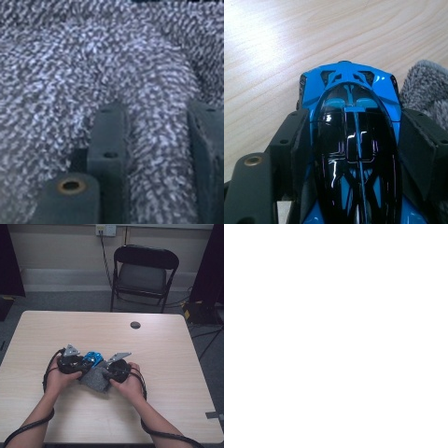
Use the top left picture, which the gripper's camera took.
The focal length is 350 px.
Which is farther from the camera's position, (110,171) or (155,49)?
(155,49)

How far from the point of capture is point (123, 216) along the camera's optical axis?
67 mm

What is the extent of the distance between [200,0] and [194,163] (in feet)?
0.250

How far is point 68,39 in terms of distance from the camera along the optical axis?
0.096 metres

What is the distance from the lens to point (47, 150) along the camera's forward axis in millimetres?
79

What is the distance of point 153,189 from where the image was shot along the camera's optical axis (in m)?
0.072

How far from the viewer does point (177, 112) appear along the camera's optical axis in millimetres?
83

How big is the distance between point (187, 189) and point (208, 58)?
0.128ft

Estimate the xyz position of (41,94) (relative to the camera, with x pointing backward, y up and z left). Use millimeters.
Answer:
(-85, 4, 17)

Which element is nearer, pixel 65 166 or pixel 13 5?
pixel 65 166

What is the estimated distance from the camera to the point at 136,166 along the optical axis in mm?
75

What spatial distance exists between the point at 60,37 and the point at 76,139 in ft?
0.100

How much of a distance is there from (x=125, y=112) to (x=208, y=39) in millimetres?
34

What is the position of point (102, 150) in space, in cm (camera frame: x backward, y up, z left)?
(-6.9, -0.8, 0.2)

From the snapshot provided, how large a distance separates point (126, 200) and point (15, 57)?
0.157 ft

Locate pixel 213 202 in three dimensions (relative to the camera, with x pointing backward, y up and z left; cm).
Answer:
(-6.8, -1.8, -2.0)

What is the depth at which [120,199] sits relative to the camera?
0.218 ft

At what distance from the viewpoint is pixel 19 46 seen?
0.094 m

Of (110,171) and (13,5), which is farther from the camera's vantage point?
(13,5)

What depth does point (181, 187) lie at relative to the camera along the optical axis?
7.3cm
